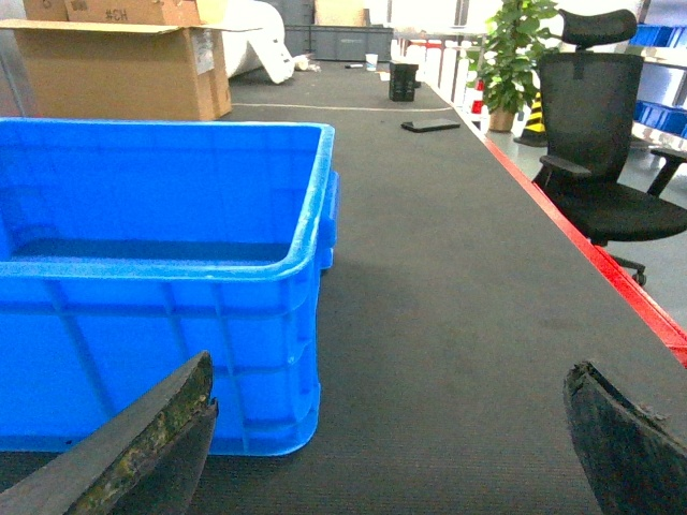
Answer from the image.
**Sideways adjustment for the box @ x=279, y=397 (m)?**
Something like 0.061 m left.

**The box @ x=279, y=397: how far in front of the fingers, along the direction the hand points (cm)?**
Approximately 13.4 cm.

